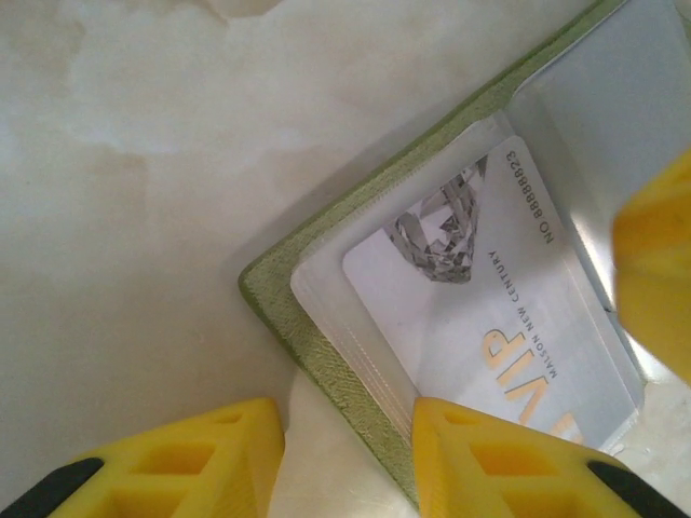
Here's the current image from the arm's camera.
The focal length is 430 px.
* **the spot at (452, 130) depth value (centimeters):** 10.8
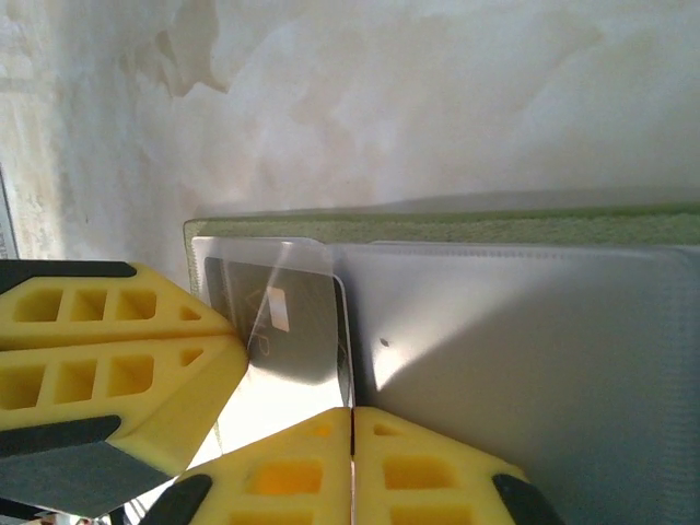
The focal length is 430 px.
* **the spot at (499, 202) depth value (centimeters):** 7.2
